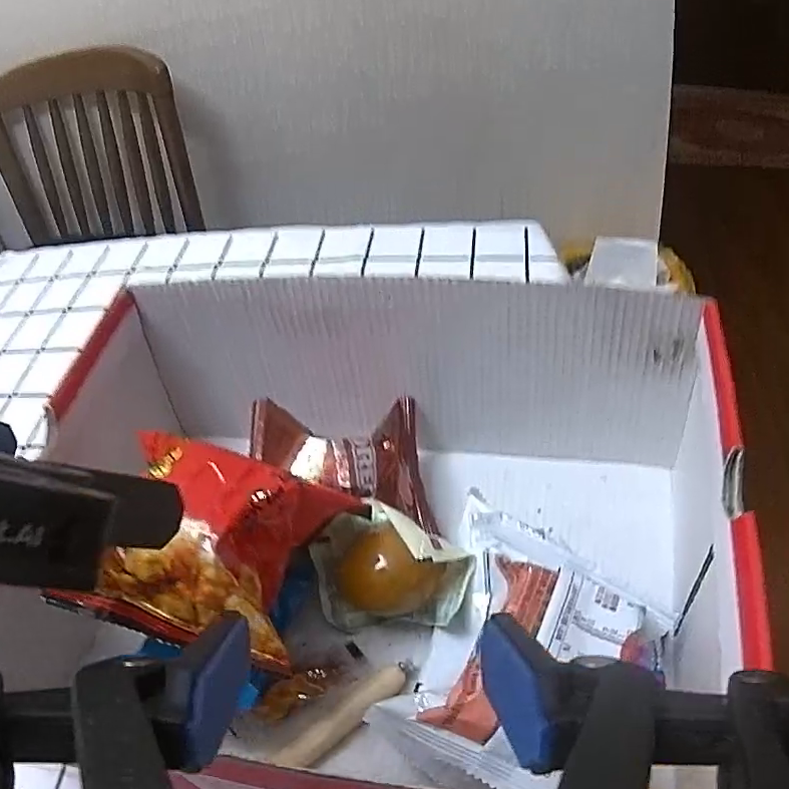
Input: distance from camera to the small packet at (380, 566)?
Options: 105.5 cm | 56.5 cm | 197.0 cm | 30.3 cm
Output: 30.3 cm
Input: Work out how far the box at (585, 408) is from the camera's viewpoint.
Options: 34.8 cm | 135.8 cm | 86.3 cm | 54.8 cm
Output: 34.8 cm
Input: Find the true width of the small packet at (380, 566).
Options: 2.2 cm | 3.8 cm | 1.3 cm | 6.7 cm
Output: 6.7 cm
